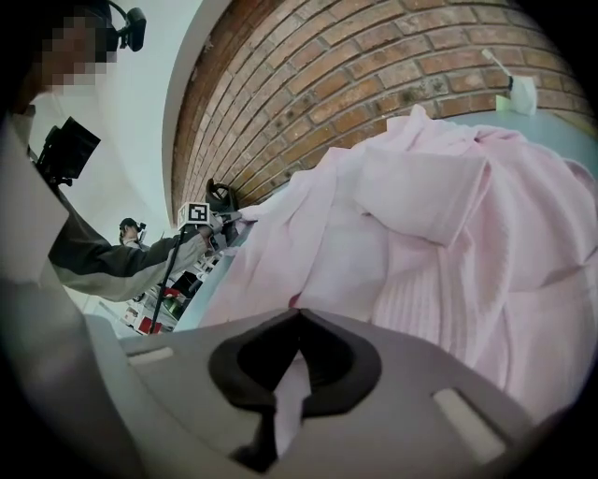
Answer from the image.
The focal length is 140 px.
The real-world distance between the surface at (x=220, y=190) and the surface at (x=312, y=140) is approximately 25.4 inches.
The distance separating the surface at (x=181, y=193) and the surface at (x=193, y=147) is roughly 33.1 inches.
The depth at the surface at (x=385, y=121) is 11.6 inches.
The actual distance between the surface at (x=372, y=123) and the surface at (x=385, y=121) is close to 1.5 inches.
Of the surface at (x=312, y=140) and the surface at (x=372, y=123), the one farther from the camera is the surface at (x=312, y=140).
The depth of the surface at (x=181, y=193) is 47.7 inches.
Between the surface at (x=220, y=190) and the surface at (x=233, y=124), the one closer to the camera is the surface at (x=233, y=124).
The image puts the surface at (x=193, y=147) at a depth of 25.6 inches.
